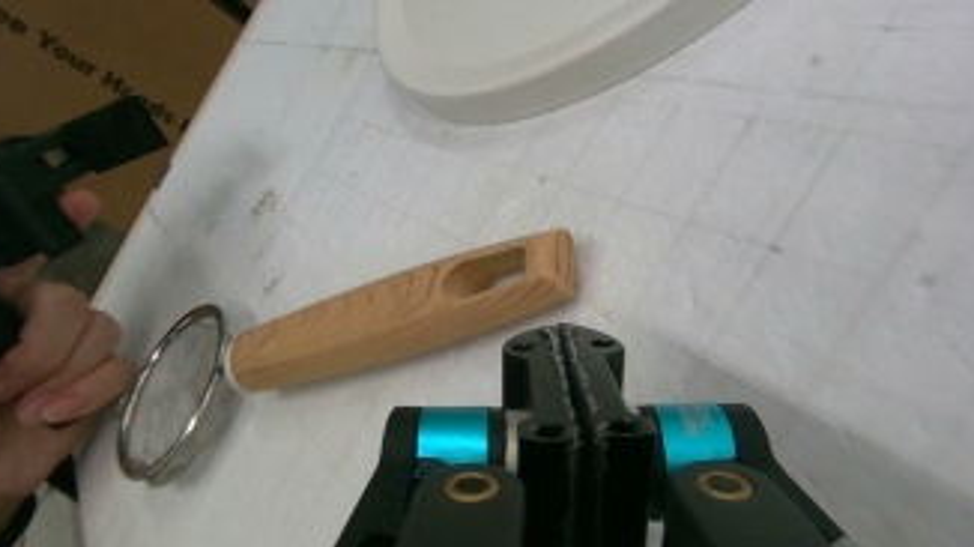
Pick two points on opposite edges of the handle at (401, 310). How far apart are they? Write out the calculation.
True span ≈ 2.1 cm
Opposite edges: (390, 276), (417, 355)
Span in pixels = √((417 - 390)² + (355 - 276)²) = 83 px
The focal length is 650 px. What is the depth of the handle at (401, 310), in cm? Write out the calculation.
Distance = focal length · true span / span in pixels = 650 · 2.1 / 83 = 16.4 cm
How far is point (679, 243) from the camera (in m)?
0.130
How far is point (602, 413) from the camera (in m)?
0.074
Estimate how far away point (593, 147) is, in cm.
15.7
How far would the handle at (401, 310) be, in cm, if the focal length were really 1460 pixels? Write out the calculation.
Distance = focal length · true span / span in pixels = 1460 · 2.1 / 83 = 36.9 cm
